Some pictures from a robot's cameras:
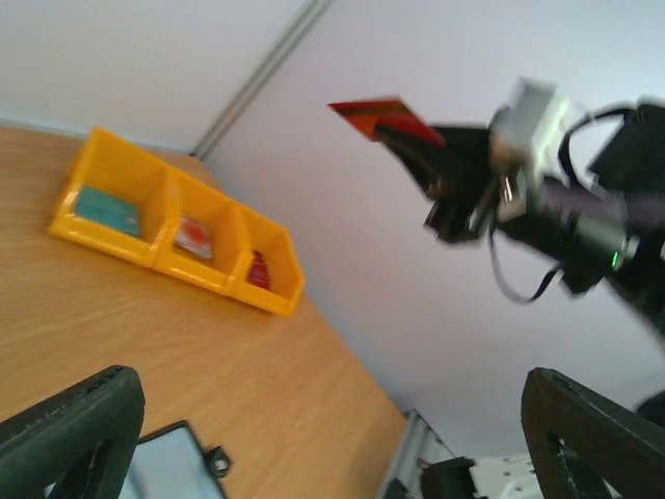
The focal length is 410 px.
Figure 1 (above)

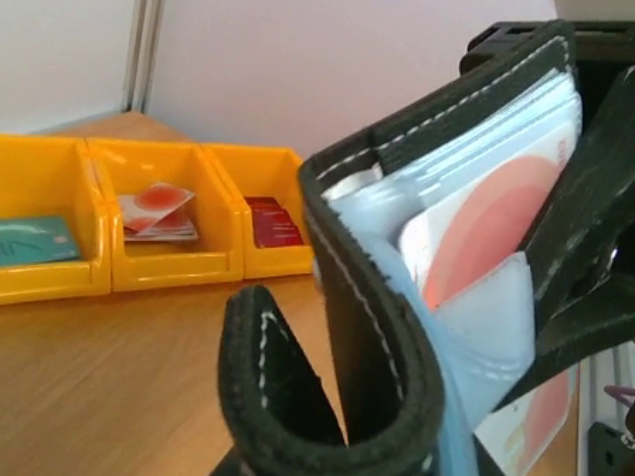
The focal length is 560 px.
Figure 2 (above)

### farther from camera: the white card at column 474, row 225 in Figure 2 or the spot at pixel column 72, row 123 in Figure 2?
the spot at pixel column 72, row 123 in Figure 2

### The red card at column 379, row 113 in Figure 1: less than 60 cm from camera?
yes

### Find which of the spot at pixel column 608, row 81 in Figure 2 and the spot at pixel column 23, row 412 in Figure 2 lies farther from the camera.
the spot at pixel column 23, row 412 in Figure 2

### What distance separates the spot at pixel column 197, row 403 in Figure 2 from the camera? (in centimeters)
approx. 44.6 cm

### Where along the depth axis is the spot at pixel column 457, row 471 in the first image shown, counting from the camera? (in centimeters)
approx. 47.9 cm

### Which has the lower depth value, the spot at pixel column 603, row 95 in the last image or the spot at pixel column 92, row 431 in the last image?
the spot at pixel column 603, row 95 in the last image

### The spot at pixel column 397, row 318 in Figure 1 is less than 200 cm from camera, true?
yes

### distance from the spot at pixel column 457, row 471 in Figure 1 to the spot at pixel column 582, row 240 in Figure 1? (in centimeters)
approx. 33.3 cm

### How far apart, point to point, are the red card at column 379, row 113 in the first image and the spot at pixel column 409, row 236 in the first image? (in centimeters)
approx. 50.1 cm

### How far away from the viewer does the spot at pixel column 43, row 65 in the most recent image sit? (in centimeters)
approx. 70.2 cm

